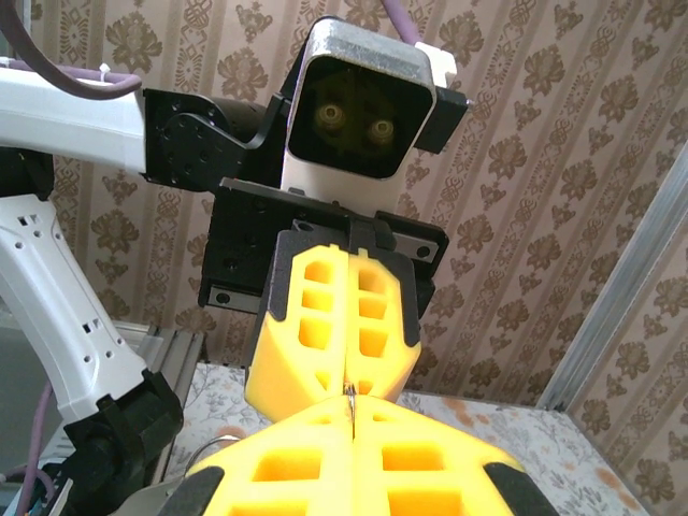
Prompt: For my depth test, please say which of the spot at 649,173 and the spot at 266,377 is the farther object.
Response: The spot at 649,173

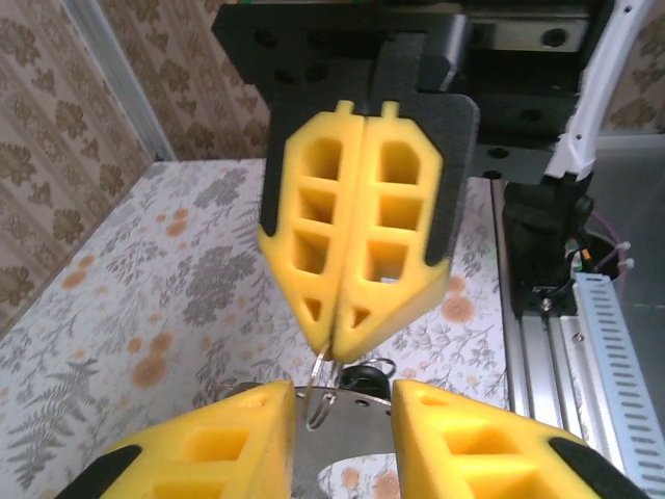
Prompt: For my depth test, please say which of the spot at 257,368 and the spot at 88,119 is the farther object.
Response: The spot at 88,119

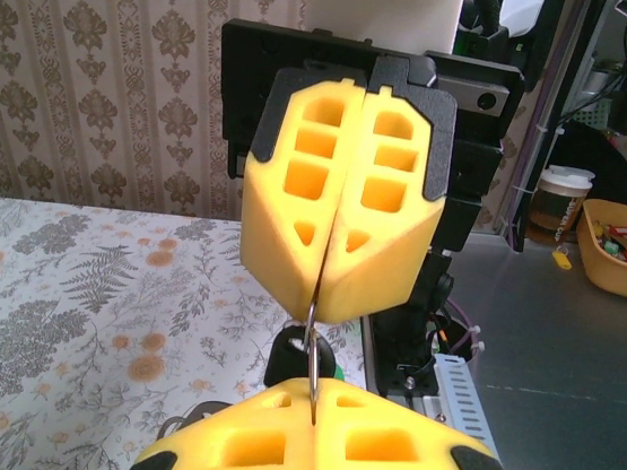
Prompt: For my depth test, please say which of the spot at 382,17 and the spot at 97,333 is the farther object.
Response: The spot at 97,333

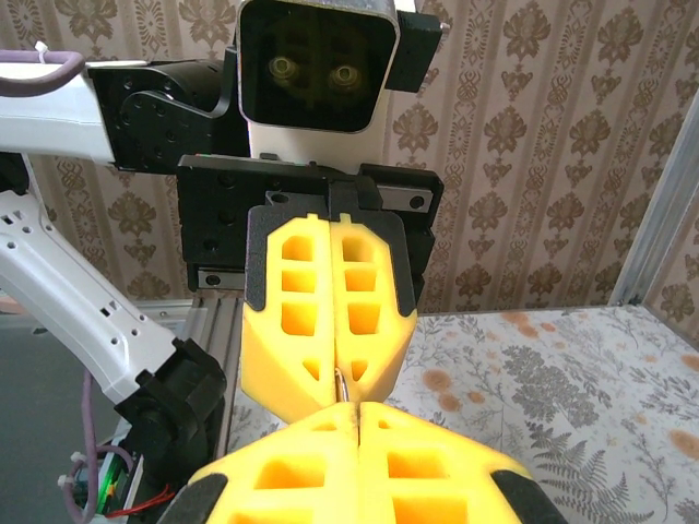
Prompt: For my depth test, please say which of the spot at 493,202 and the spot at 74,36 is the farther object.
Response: The spot at 493,202

